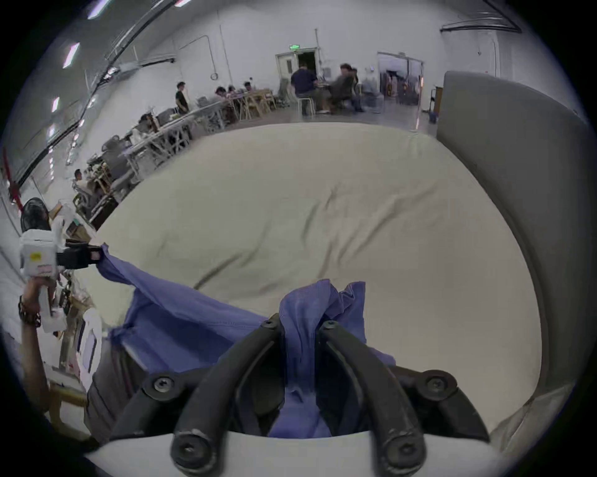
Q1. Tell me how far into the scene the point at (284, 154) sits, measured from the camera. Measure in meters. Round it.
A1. ~0.71 meters

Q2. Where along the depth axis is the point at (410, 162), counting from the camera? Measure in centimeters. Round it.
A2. ~58 centimeters

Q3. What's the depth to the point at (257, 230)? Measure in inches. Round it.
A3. ~16 inches

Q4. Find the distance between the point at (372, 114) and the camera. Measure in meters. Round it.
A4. ~3.40 meters

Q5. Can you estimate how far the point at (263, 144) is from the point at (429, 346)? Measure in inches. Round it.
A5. ~40 inches

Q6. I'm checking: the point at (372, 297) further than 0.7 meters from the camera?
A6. no

